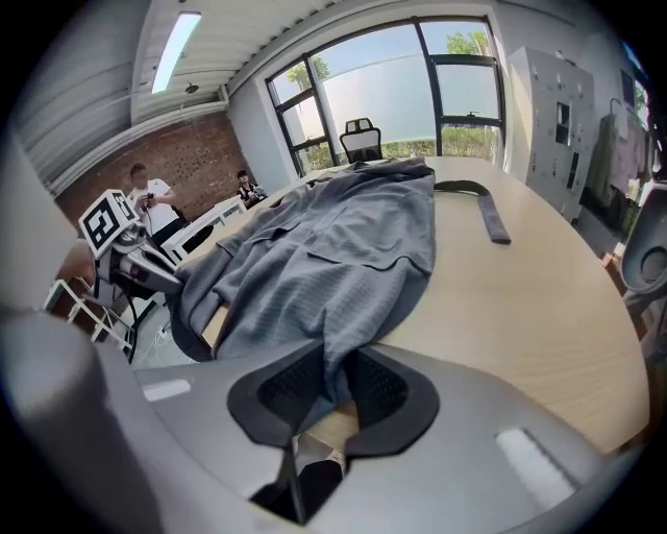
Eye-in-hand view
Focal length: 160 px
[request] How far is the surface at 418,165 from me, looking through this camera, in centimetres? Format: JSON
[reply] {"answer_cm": 36}
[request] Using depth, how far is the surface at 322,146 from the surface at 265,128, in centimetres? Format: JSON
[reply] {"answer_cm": 114}
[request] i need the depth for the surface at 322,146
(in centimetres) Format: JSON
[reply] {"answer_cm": 238}
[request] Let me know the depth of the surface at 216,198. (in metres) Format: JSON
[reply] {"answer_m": 2.54}
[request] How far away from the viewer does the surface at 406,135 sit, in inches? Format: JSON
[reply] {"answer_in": 68}
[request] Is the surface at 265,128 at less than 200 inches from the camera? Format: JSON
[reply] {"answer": true}
